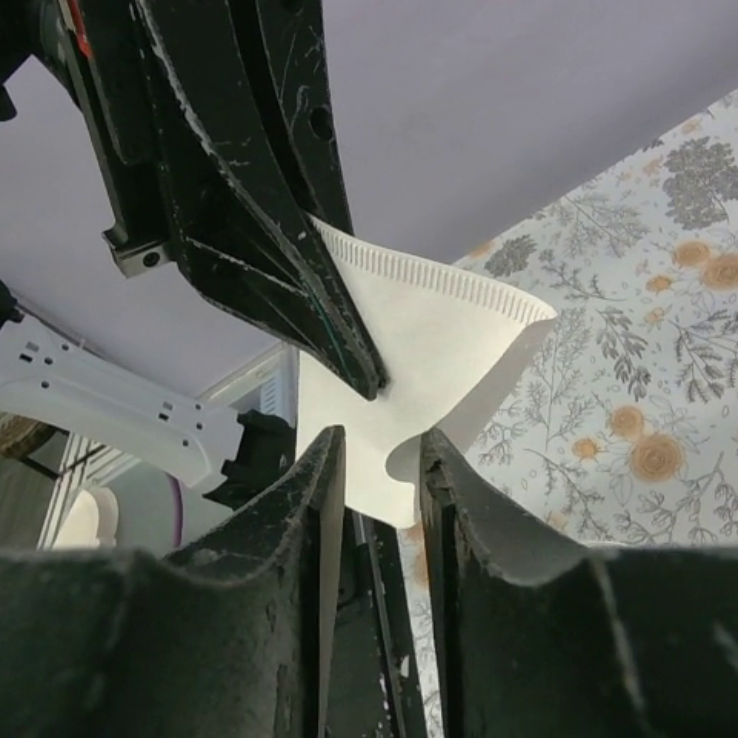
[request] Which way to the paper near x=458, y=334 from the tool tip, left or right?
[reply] Hmm, right.
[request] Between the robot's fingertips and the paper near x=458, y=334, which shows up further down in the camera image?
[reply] The robot's fingertips are further down in the camera image.
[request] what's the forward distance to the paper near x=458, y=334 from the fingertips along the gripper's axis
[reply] 0.028 metres forward.
